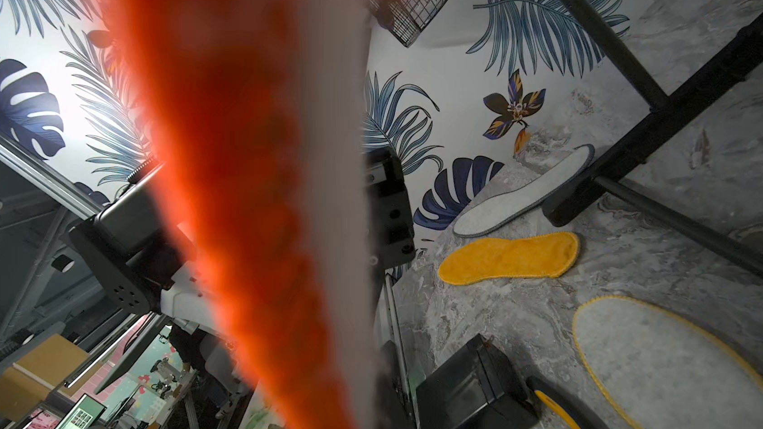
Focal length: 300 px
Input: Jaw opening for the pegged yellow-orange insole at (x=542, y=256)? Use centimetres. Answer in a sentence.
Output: The span of the pegged yellow-orange insole at (x=542, y=256) from edge to edge is 5.5 cm.
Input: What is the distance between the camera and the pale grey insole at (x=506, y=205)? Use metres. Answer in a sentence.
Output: From the lens, the pale grey insole at (x=506, y=205) is about 0.498 m away.
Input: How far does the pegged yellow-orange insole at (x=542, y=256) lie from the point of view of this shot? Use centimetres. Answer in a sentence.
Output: Seen from the camera, the pegged yellow-orange insole at (x=542, y=256) lies at a depth of 36.8 cm.
